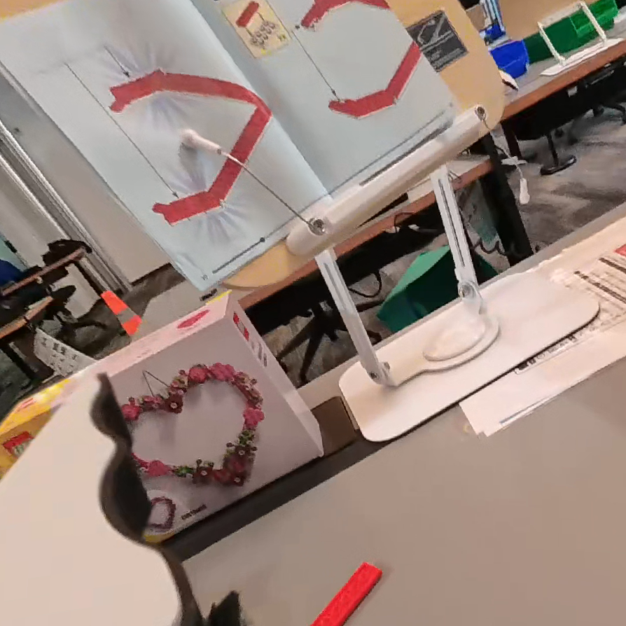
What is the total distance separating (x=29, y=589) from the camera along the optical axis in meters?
0.077

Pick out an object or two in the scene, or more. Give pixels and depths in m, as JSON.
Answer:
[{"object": "long red plate", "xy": [345, 601], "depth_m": 0.303}, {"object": "grey table", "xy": [600, 536], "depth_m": 0.250}, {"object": "open instruction book", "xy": [229, 106], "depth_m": 0.402}]

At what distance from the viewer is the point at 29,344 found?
14.681 feet

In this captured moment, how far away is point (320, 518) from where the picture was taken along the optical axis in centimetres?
39.2

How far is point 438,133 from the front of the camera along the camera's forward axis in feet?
1.472

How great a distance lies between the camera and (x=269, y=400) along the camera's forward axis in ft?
1.480

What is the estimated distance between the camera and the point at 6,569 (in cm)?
8.1

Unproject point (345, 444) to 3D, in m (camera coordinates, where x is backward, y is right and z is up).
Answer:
(-0.464, 0.030, -0.112)

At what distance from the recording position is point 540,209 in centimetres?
319.0

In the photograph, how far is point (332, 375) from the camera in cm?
60.4

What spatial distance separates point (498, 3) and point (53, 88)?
5.556 ft

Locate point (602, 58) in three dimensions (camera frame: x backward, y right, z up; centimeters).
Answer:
(-160.4, 83.7, 71.4)
